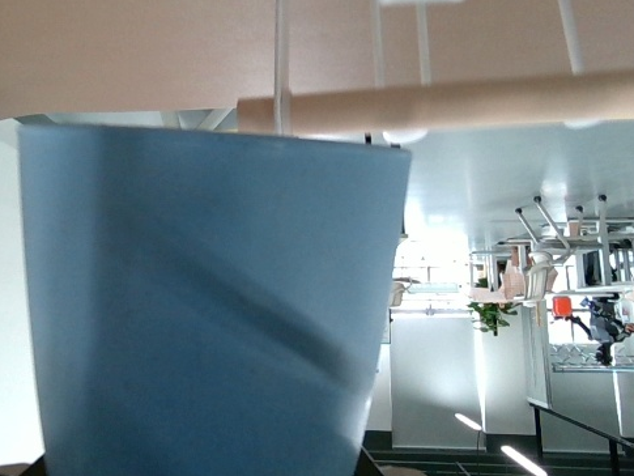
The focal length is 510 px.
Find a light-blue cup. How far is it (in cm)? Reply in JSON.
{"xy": [211, 345], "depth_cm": 7.8}
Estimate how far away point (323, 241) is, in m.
0.08
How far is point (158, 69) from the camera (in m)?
0.48
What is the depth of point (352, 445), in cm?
9.6
